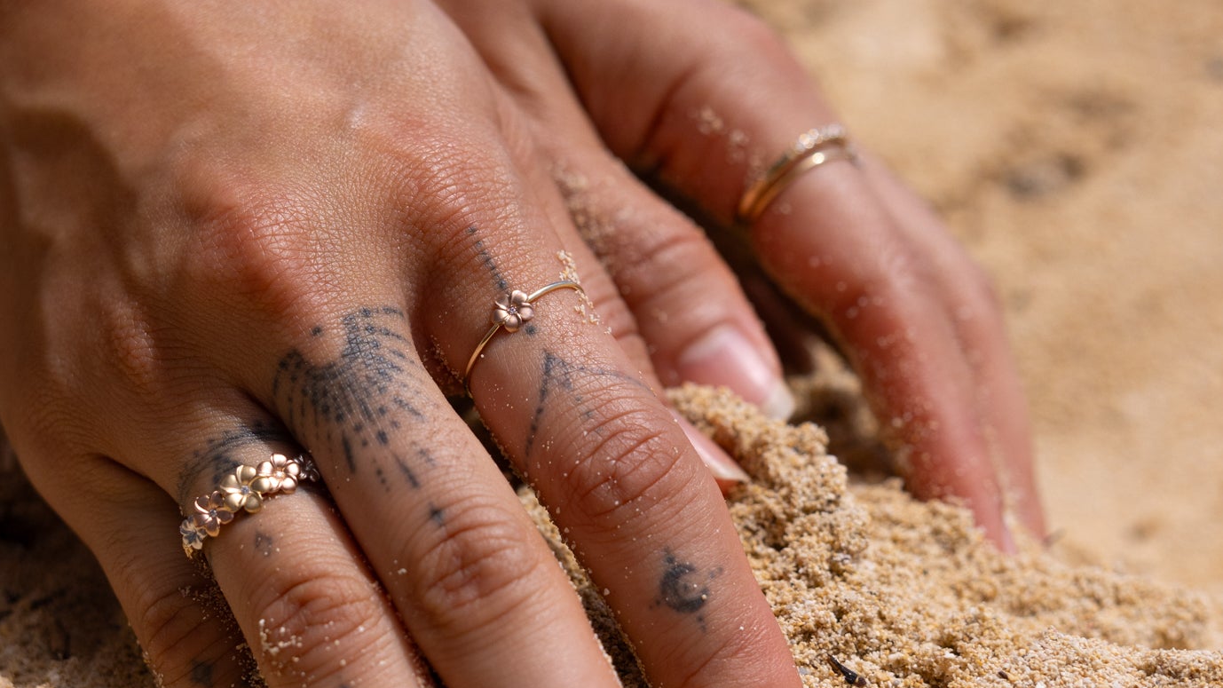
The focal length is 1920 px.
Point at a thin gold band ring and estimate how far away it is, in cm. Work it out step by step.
Position in the image: (795, 168)
Opposite edges: (738, 211), (846, 130)
Apparent span = √((846 − 738)² + (211 − 130)²) = 135 px
Physical span ≈ 2.0 cm
Distance from the camera = focal length × physical span / apparent span = 1920 × 2.0 / 135 = 28.4 cm
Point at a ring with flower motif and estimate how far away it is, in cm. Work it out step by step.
Position in the image: (244, 497)
Opposite edges: (180, 535), (310, 458)
Apparent span = √((310 − 180)² + (535 − 458)²) = 151 px
Physical span ≈ 1.7 cm
Distance from the camera = focal length × physical span / apparent span = 1920 × 1.7 / 151 = 21.6 cm
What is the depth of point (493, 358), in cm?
23.2
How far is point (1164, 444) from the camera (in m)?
0.325
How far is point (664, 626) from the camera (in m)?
0.223
